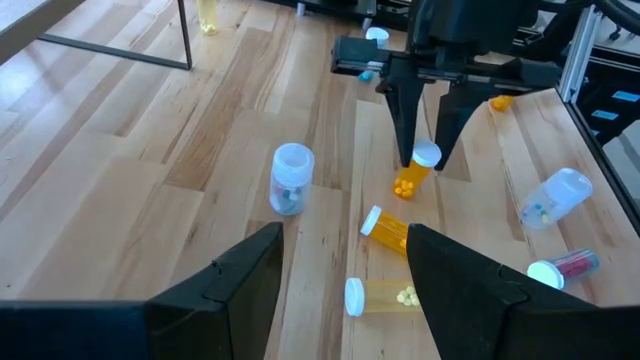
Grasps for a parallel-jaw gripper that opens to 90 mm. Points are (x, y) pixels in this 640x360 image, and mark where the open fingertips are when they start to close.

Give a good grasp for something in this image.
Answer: [[352, 244], [404, 220]]

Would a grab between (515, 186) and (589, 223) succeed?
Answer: Yes

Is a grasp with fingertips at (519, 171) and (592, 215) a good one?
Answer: Yes

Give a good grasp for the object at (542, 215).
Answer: [[525, 178], [582, 221]]

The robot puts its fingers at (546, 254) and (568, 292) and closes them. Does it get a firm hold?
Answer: Yes

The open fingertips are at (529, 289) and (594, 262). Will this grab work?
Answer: Yes

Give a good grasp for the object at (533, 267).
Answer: [[544, 249], [577, 295]]

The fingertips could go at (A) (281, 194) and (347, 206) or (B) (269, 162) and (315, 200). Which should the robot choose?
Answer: B

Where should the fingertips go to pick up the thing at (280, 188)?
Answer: [[258, 177], [322, 186]]

